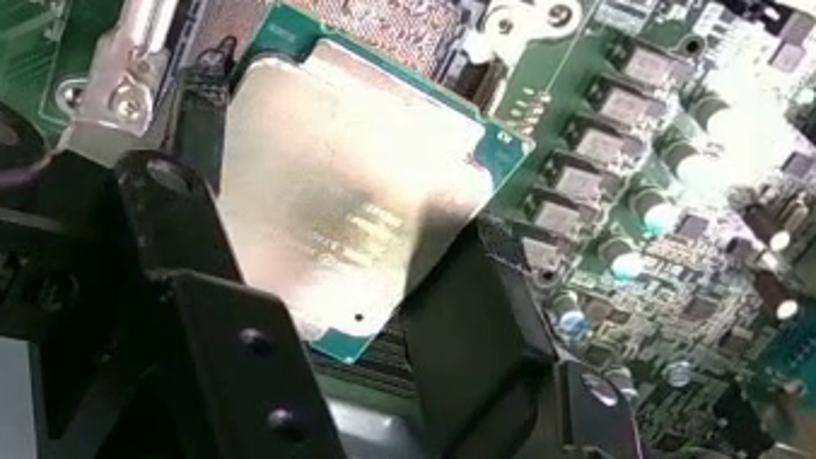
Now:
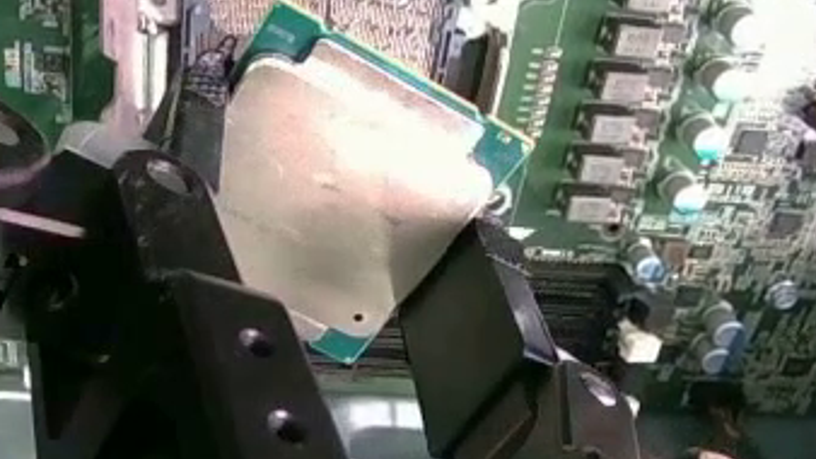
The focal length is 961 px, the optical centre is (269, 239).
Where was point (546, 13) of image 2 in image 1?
[547, 57]
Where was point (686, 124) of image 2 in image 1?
[641, 195]
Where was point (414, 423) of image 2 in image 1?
hidden
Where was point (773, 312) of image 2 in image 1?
[665, 387]
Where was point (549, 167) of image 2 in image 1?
[506, 206]
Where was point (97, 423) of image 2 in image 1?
on the gripper
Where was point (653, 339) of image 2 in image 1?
hidden
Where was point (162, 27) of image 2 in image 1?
out of view
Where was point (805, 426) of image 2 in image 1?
out of view
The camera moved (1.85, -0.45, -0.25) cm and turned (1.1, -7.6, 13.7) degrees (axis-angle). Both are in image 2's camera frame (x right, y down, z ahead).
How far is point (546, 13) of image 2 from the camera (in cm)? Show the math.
In image 1: (547, 57)
Lens distortion: small
With the camera's turn undone = (547, 57) rotated by (-1.1, 7.6, -13.7) degrees = (637, -11)
Shift in x = 637 − 546 = 91 px
Pixels from centre = 637 − 269 = 368 px
Depth = (focal length × move right − pixels from centre × move ahead) / shift = (961 × 1.85 − 368 × (-0.25)) / 91 = (1777.85 − (-92)) / 91 = 1869.85 / 91 = 20.5 cm
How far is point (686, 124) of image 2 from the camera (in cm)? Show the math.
In image 1: (641, 195)
Lens distortion: small
With the camera's turn undone = (641, 195) rotated by (-1.1, 7.6, -13.7) degrees = (774, 103)
Shift in x = 774 − 686 = 88 px
Pixels from centre = 774 − 269 = 505 px
Depth = (focal length × move right − pixels from centre × move ahead) / shift = (961 × 1.85 − 505 × (-0.25)) / 88 = (1777.85 − (-126.25)) / 88 = 1904.1 / 88 = 21.6 cm
